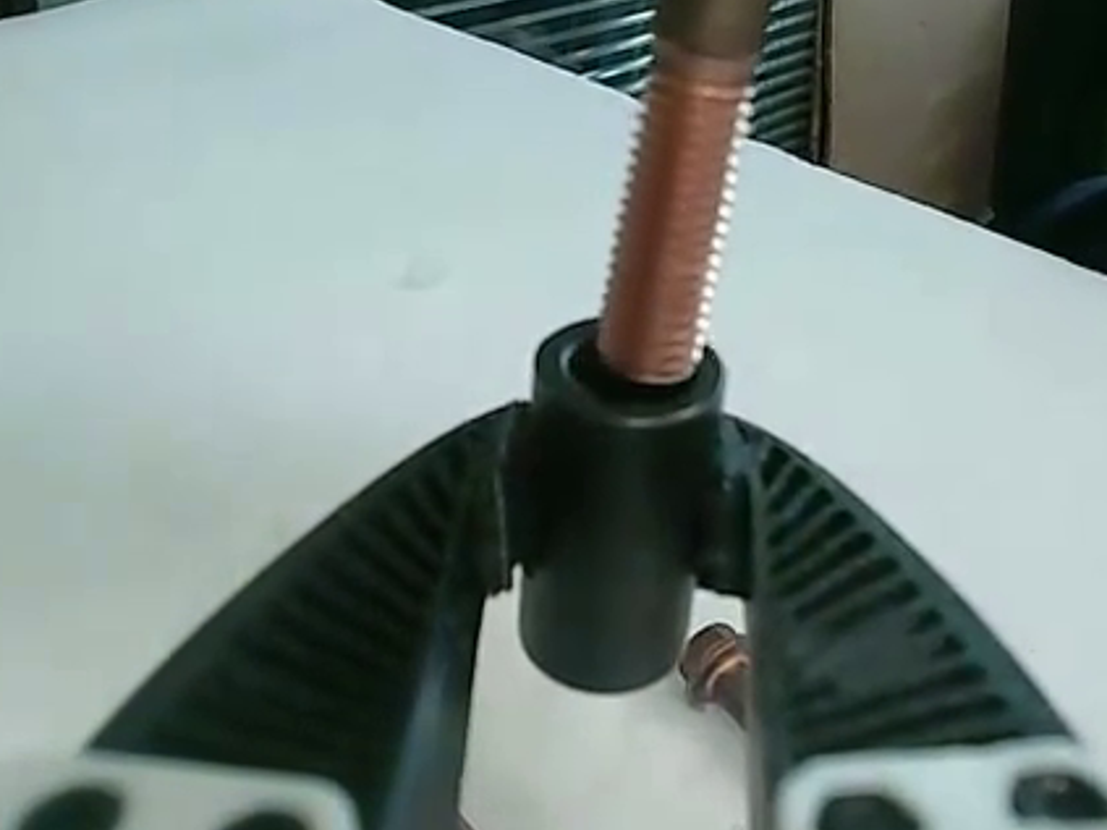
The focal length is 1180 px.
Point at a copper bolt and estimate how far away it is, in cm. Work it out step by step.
Location: (715, 663)
Edges: (712, 704), (716, 625)
Apparent size = √((716 - 712)² + (704 - 625)²) = 79 px
True size ≈ 1.6 cm
Distance = focal length × true size / apparent size = 1180 × 1.6 / 79 = 23.9 cm
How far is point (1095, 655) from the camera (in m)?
0.289
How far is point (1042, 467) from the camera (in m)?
0.355
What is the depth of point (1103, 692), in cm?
27.8
